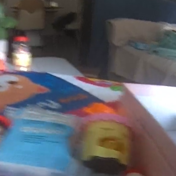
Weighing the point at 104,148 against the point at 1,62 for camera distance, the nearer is the point at 104,148.
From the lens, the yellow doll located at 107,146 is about eight inches away.
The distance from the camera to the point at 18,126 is nine inches.
